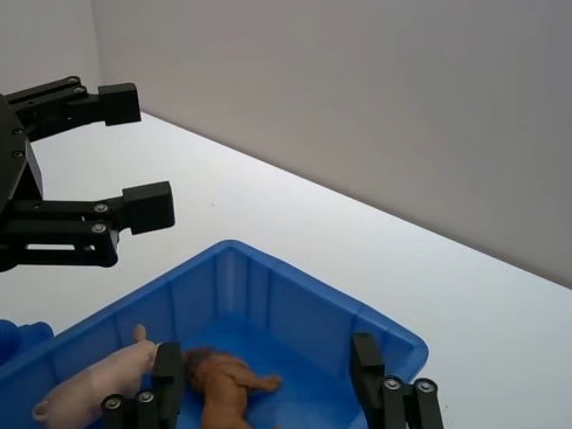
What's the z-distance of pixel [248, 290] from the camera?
In this image, the depth of pixel [248, 290] is roughly 37.7 cm.
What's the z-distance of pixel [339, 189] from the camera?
In this image, the depth of pixel [339, 189] is roughly 62.4 cm.
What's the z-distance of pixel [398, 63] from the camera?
In this image, the depth of pixel [398, 63] is roughly 51.0 cm.
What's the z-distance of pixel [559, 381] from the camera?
In this image, the depth of pixel [559, 381] is roughly 37.2 cm.
